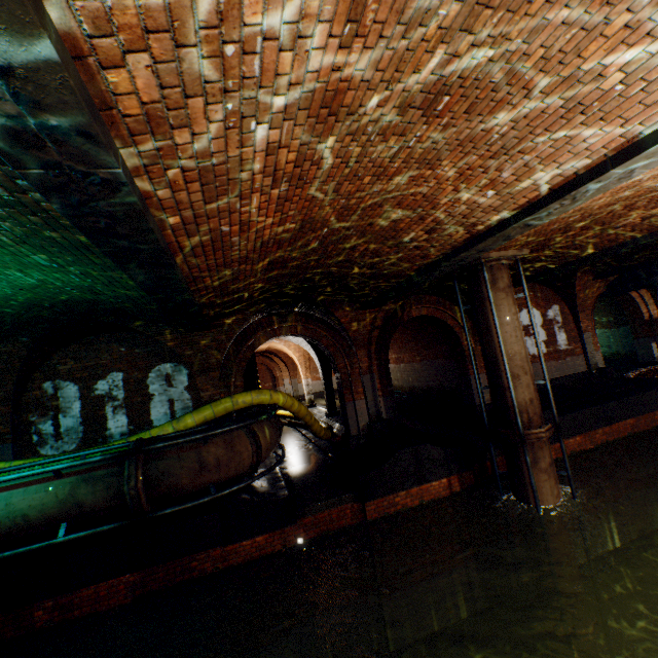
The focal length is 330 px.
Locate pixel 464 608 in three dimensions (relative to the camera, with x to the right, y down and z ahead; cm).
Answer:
(354, 732, 862)

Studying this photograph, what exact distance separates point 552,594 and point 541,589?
0.23 metres

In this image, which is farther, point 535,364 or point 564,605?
point 535,364

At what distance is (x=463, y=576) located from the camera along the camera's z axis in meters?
8.74

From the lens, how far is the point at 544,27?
2.14 m

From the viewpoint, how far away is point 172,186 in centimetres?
269

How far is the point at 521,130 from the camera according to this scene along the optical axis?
10.1ft

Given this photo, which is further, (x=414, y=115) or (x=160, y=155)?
(x=414, y=115)

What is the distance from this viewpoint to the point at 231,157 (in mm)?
2637

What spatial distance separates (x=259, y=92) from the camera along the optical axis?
6.95ft

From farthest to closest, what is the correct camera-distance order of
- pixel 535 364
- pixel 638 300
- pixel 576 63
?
pixel 638 300 → pixel 535 364 → pixel 576 63

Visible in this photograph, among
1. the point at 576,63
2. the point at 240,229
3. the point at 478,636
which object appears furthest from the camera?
the point at 478,636

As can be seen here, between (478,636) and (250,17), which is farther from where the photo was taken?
(478,636)

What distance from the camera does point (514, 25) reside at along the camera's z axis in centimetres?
210

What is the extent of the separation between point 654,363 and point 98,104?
69.2ft

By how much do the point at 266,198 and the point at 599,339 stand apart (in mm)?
21169

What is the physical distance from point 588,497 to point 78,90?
14.1 meters

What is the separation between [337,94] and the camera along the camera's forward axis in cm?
236

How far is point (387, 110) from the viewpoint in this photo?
8.70 feet

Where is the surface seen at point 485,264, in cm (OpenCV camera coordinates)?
(381, -156, 800)

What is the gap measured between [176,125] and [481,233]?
4.51 metres

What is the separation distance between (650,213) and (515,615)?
33.2 ft

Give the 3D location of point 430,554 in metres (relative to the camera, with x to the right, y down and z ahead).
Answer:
(2.64, 5.89, 8.59)
